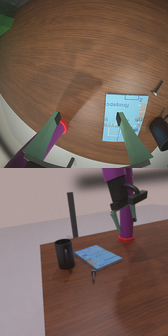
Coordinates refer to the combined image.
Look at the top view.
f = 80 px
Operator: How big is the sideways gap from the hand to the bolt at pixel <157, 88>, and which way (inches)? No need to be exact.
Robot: Right 8 in.
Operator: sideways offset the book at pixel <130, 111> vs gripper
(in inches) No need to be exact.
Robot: Right 5 in.
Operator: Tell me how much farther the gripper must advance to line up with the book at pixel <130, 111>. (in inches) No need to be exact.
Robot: Approx. 4 in.
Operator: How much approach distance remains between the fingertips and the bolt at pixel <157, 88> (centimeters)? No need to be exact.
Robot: Approx. 10 cm.
